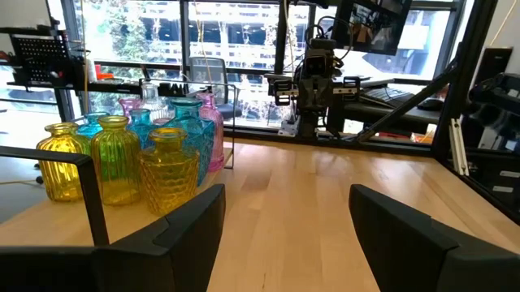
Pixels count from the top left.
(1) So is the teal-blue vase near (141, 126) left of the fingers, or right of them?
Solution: left
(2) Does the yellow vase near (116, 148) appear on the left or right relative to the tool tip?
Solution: left
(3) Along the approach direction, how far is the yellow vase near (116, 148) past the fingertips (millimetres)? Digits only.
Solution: 204
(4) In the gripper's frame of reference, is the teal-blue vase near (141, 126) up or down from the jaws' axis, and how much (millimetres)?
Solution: 42 down
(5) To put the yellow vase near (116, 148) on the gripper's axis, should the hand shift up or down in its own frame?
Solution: down
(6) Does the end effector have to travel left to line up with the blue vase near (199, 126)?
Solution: yep
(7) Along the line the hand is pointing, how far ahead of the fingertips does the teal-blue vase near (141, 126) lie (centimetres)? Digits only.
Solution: 26.5
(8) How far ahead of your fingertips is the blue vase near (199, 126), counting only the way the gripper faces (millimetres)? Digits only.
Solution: 260
